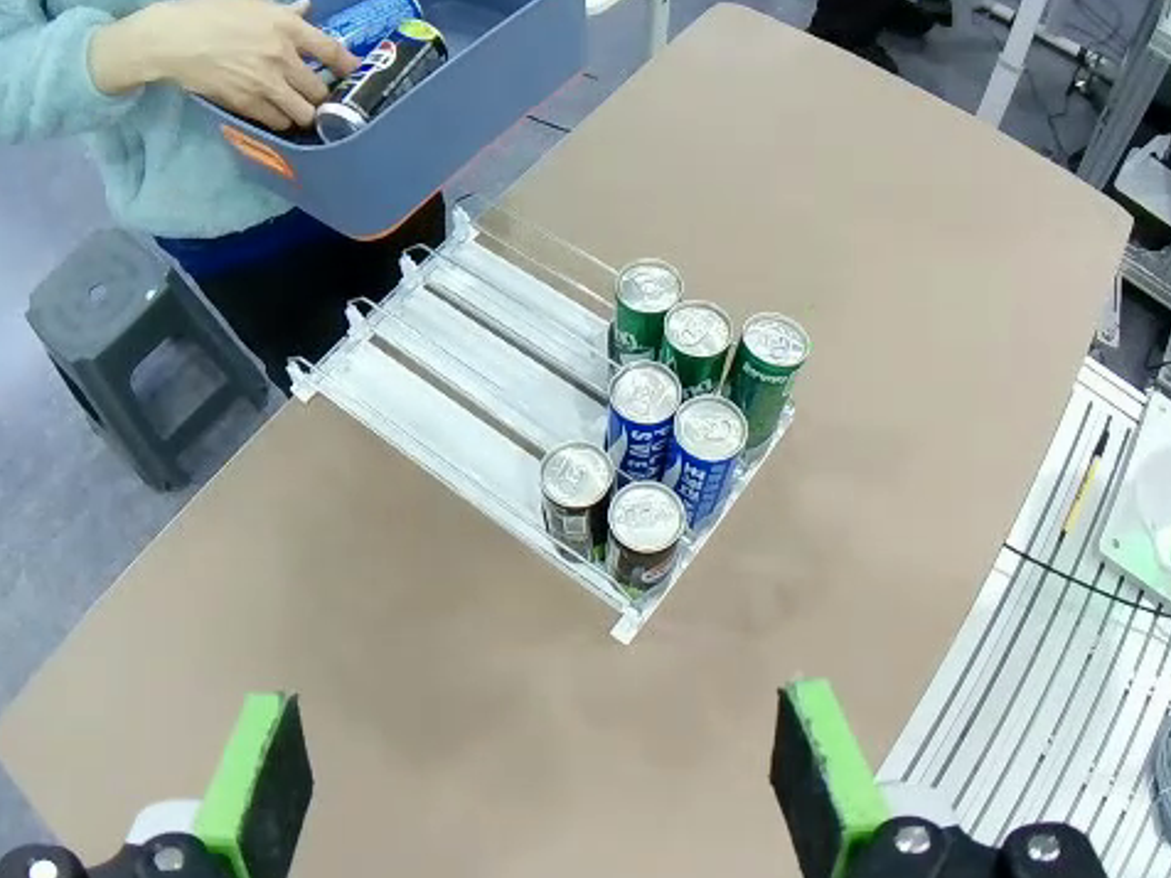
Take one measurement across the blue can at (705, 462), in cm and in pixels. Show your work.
Actual size ~ 4.6 cm
Opposite edges: (671, 457), (736, 468)
Size in pixels = sqrt((736 - 671)**2 + (468 - 457)**2) = 66 px
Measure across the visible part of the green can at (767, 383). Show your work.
Actual size ~ 4.6 cm
Opposite edges: (731, 368), (787, 392)
Size in pixels = sqrt((787 - 731)**2 + (392 - 368)**2) = 61 px
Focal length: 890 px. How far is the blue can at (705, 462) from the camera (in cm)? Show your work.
Distance = focal length * actual size / size in pixels = 890 * 4.6 / 66 = 62.0 cm
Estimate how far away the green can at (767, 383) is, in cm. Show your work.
Distance = focal length * actual size / size in pixels = 890 * 4.6 / 61 = 67.1 cm
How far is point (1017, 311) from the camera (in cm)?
80.8
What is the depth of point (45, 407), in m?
1.866
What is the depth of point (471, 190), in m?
2.137
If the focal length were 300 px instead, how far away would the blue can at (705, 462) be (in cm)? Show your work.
Distance = focal length * actual size / size in pixels = 300 * 4.6 / 66 = 20.9 cm
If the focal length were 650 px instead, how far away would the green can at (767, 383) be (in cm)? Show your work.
Distance = focal length * actual size / size in pixels = 650 * 4.6 / 61 = 49.0 cm
